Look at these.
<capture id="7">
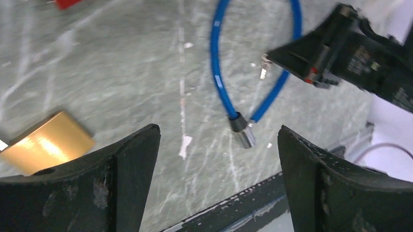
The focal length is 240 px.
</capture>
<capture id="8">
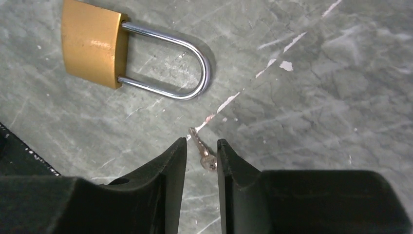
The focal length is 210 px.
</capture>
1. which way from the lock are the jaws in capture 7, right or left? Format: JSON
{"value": "right"}
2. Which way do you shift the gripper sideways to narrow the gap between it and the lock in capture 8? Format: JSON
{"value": "left"}
